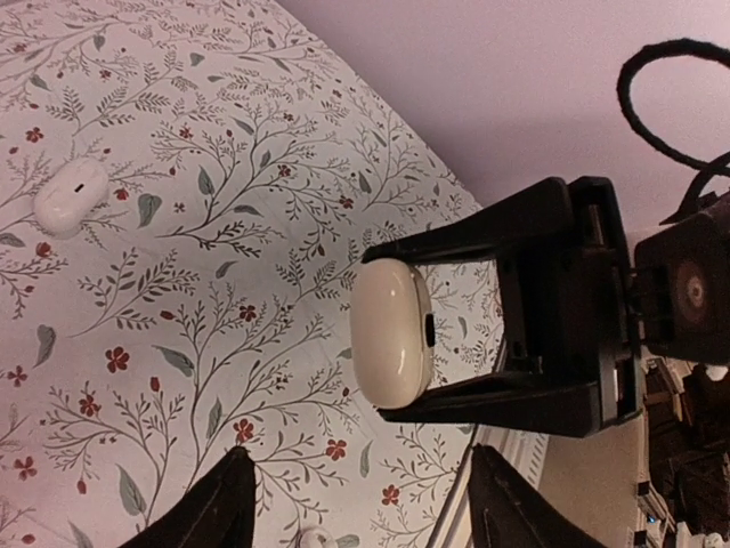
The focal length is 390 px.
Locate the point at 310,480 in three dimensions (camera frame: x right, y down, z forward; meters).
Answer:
(-0.036, 0.150, 0.247)

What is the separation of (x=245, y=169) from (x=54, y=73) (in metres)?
0.223

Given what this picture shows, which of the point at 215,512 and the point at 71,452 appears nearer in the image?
the point at 215,512

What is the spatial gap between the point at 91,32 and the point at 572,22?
63.7cm

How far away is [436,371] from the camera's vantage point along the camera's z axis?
373 millimetres

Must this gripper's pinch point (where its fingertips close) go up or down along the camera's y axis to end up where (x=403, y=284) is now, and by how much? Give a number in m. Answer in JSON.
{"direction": "up", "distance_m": 0.047}

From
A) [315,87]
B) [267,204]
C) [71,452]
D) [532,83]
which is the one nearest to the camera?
[71,452]

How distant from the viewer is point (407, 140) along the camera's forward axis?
57.4 centimetres

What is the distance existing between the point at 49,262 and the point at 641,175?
0.747 metres

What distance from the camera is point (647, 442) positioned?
67.5 cm

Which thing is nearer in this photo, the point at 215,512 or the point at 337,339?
the point at 215,512

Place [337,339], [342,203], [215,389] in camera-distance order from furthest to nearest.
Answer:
[342,203] > [337,339] > [215,389]

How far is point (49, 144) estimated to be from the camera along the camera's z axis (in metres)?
0.233

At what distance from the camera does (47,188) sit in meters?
0.201

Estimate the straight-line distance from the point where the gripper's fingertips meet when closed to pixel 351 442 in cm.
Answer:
20.5

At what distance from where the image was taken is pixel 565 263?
5.42 inches

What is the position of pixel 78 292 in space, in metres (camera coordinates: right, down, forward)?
(-0.187, 0.016, 0.210)

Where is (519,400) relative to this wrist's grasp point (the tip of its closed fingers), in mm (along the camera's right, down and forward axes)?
(54, -6, 29)

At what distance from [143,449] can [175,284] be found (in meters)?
0.117

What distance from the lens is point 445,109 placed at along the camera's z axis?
613 mm

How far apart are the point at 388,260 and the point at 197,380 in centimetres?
17.5

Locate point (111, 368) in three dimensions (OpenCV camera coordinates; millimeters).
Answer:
(-157, 62, 204)

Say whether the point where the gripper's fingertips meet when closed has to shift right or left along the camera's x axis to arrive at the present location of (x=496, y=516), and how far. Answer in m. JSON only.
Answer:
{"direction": "right", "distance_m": 0.030}

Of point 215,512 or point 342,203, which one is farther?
point 342,203

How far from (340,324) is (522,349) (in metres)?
0.186

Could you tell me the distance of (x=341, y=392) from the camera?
11.81 inches

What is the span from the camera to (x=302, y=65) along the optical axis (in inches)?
19.81
